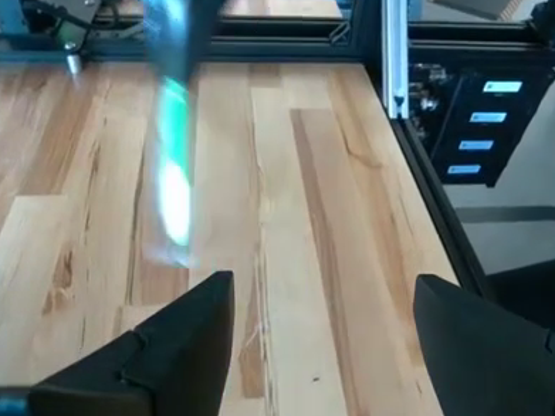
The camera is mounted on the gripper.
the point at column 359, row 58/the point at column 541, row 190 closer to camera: The point at column 359, row 58.
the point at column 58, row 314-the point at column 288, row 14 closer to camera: The point at column 58, row 314.
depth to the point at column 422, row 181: 39 centimetres.
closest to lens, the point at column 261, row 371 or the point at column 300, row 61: The point at column 261, row 371.
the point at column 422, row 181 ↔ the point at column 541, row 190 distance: 159 centimetres.
